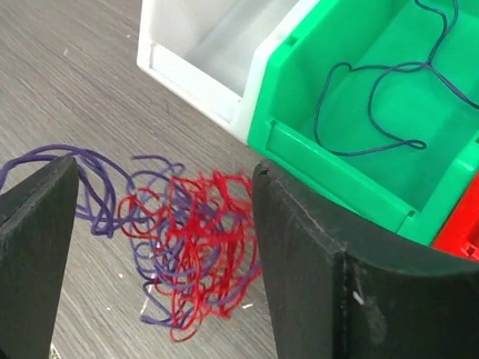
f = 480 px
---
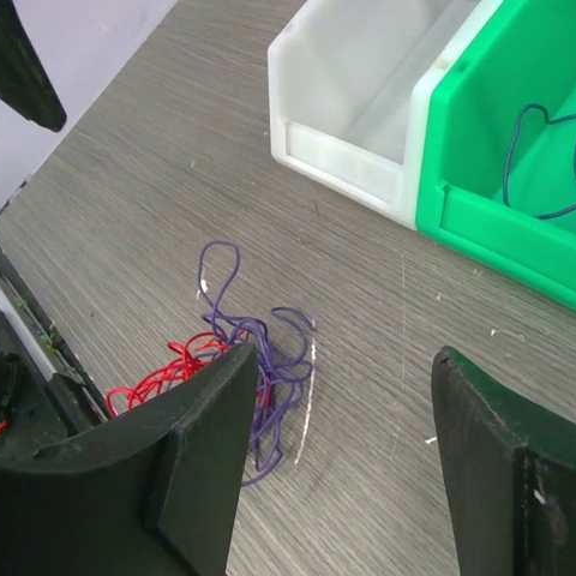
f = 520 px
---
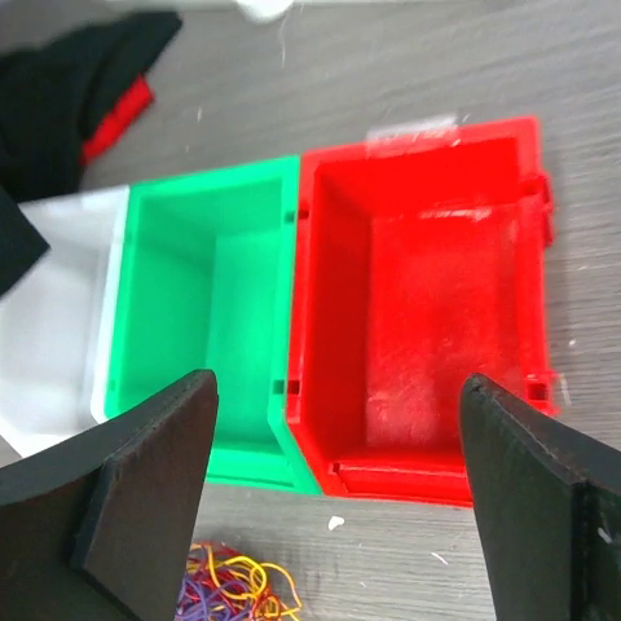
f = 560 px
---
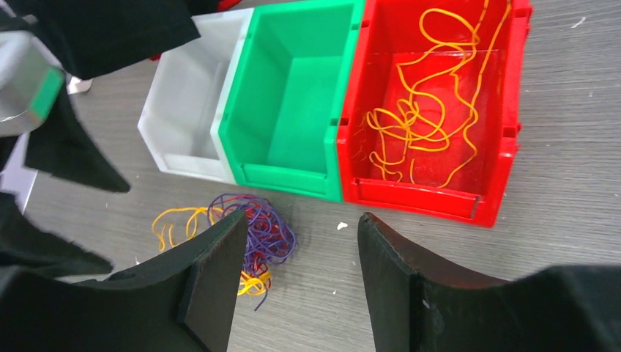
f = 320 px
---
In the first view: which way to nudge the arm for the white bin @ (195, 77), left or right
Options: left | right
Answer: right
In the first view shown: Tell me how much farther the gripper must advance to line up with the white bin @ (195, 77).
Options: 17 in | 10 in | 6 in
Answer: 6 in
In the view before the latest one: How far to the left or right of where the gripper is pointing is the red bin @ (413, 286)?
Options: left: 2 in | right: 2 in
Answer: right: 2 in
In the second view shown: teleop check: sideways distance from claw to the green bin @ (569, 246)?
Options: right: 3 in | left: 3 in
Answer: right: 3 in
